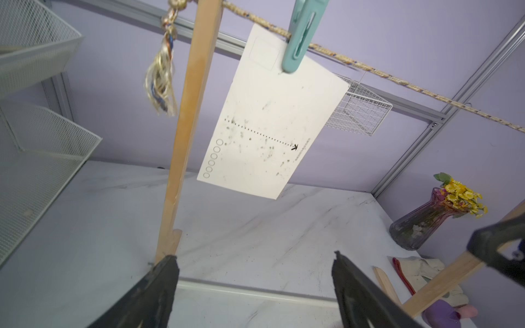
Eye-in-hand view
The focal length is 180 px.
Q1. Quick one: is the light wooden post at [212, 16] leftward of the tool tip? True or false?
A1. true

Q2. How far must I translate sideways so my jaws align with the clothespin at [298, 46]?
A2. Maybe 3 centimeters to the right.

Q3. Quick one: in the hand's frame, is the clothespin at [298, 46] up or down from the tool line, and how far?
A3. 10 centimeters up in the tool frame.

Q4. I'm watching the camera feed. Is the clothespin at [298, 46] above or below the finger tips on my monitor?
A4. In the photo, the clothespin at [298, 46] is above the finger tips.

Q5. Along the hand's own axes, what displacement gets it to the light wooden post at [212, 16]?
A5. Shift 3 centimeters to the left, 11 centimeters up and 7 centimeters forward.

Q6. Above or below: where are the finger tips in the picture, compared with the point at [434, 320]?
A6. The finger tips appear above the point at [434, 320] in the picture.

